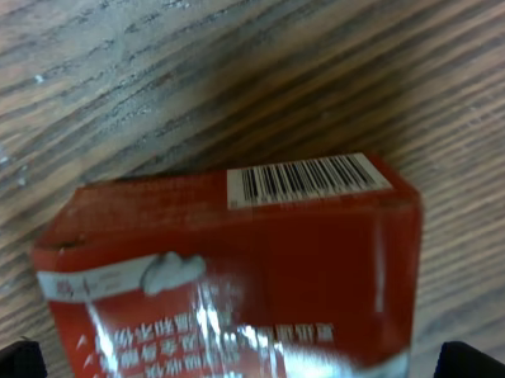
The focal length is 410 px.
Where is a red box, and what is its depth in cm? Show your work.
Position in the image: (227, 278)
Edges: (48, 303), (413, 297)
Size in the image = √((413 - 48)² + (303 - 297)²) = 365 px
Actual size ≈ 6.7 cm
Distance = focal length · actual size / size in the image = 410 · 6.7 / 365 = 7.5 cm
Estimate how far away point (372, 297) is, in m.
0.076
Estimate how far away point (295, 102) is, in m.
0.094
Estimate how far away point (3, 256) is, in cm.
10.7
